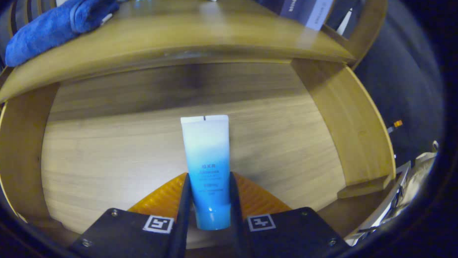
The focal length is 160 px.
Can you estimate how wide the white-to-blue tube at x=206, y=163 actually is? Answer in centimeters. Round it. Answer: 3
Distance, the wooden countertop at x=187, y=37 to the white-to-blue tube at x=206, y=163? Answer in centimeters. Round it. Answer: 13
